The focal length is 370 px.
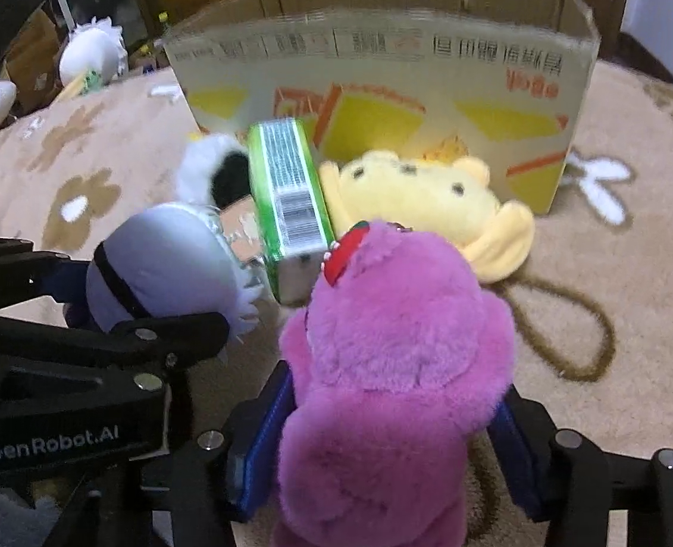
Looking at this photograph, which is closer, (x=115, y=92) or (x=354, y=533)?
(x=354, y=533)

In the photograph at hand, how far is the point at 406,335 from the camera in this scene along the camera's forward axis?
0.086 metres

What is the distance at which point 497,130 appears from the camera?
15.5cm

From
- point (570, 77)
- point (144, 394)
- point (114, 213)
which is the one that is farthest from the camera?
point (114, 213)

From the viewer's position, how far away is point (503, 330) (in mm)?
97

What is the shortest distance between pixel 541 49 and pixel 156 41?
4.466ft

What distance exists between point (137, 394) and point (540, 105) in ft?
0.589

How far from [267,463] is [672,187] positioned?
28.9cm

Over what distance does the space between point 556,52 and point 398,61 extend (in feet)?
0.231

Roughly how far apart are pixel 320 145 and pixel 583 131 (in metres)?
0.200

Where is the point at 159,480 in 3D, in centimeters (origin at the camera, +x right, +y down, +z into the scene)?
(-4.3, 4.8, 6.9)

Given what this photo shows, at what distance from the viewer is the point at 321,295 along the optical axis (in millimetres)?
96

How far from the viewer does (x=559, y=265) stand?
165 mm

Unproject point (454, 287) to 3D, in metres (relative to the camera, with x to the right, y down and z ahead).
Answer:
(0.030, 0.003, 0.089)

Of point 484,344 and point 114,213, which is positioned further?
point 114,213

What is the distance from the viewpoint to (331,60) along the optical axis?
0.157 m

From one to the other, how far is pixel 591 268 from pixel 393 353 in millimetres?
142

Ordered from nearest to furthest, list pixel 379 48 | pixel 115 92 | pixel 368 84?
pixel 379 48, pixel 368 84, pixel 115 92

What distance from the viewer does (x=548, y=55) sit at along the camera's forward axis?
11.1cm

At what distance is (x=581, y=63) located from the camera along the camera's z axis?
4.20 inches

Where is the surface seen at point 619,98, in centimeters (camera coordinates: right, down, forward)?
(25.8, -16.9, 24.0)

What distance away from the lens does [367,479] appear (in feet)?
0.251

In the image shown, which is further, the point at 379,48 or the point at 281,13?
the point at 281,13
